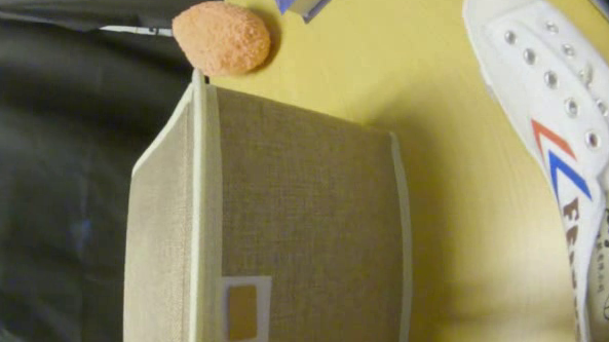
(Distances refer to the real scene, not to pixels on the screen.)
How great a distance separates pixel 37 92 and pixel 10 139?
0.136m

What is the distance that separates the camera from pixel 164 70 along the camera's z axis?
2.327 feet

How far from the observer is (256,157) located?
0.531 feet

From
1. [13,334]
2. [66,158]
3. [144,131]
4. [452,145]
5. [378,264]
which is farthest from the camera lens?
[144,131]

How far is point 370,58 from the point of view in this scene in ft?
1.019

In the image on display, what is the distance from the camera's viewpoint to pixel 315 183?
18.2 cm

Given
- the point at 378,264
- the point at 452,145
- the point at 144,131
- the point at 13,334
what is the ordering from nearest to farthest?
the point at 378,264, the point at 452,145, the point at 13,334, the point at 144,131

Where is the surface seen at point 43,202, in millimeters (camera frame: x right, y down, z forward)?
(-461, 53, 470)

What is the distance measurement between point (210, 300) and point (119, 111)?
2.081 ft

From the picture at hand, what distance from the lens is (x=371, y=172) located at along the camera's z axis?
0.222 metres

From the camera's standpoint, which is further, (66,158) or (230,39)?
(66,158)

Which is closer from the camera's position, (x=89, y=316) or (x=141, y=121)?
(x=89, y=316)

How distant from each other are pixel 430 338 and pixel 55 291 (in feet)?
1.897

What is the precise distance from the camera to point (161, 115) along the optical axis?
0.670m

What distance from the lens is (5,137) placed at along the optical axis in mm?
463

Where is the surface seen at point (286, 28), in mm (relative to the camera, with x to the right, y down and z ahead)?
(-9, -225, 431)

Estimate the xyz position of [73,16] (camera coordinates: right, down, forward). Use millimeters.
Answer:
(-507, -473, 610)

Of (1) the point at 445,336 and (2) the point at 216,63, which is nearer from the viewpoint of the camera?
(1) the point at 445,336

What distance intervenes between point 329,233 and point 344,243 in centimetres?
1.4

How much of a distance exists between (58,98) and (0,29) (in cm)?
32.1

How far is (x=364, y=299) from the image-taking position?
187 mm

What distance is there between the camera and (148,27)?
2.402ft

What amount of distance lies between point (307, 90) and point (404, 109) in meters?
0.142
